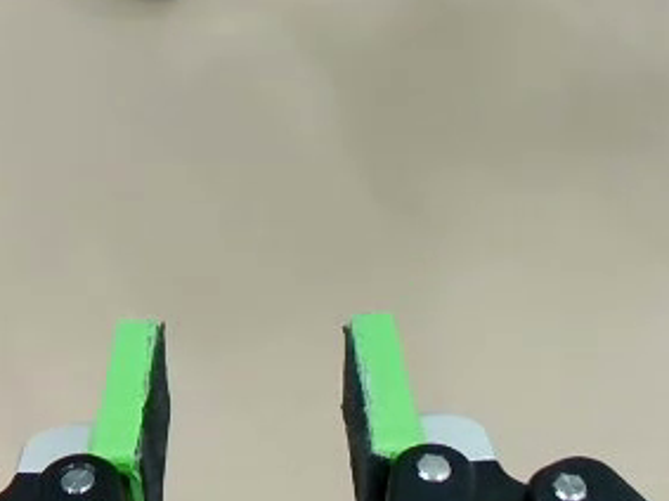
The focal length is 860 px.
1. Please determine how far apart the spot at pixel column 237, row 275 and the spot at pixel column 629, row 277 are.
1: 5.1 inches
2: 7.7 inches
2
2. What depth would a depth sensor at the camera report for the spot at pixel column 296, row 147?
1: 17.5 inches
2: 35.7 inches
1
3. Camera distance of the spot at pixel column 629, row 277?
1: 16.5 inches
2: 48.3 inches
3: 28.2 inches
1
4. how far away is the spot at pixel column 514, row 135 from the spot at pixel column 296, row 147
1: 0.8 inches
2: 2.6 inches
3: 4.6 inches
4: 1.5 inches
3
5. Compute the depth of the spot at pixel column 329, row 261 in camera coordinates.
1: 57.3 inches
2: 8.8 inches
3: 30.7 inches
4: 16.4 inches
4
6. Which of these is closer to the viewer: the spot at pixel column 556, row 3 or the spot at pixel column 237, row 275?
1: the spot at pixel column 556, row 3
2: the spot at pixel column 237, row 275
2
